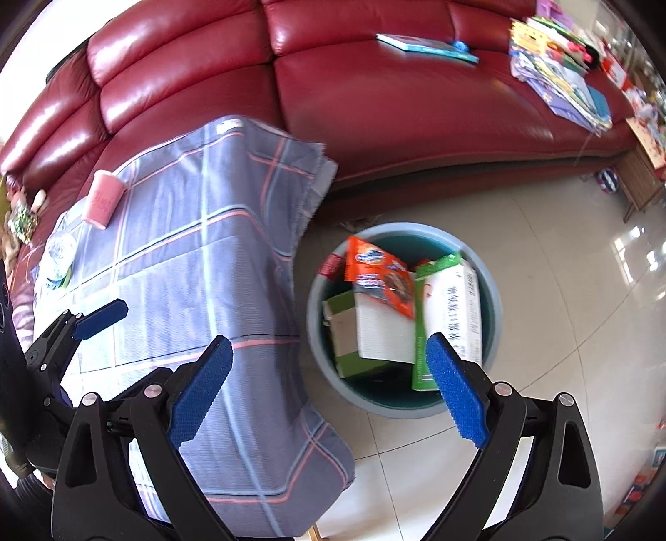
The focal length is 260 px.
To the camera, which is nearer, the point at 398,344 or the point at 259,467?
the point at 259,467

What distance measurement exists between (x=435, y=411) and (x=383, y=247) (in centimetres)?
21.3

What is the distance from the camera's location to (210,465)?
177 mm

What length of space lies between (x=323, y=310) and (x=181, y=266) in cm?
17.5

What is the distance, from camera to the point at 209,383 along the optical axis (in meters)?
0.085

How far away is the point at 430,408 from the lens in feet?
0.749

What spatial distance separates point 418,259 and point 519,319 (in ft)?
1.884

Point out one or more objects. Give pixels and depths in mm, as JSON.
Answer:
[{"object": "blue checked cloth", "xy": [187, 271], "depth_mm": 259}, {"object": "orange snack wrapper", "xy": [381, 277], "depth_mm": 272}, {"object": "green carton", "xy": [346, 329], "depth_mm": 277}, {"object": "white-and-green box", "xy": [454, 308], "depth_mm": 258}, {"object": "grey-blue round trash bin", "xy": [391, 410], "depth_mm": 231}, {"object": "red leather sofa", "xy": [396, 125], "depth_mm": 427}]

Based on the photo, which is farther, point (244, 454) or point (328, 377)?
point (328, 377)

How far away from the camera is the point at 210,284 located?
249 millimetres

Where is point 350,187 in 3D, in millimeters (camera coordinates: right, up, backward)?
(46, 173, -529)

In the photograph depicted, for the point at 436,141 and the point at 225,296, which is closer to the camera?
the point at 225,296

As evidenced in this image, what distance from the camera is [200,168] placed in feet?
1.059

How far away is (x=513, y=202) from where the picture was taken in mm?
777

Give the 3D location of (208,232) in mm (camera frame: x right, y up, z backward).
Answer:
(-141, 42, -274)

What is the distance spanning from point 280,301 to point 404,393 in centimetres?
20.0

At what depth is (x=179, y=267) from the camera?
0.859 ft

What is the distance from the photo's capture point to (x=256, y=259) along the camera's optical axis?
0.929 ft
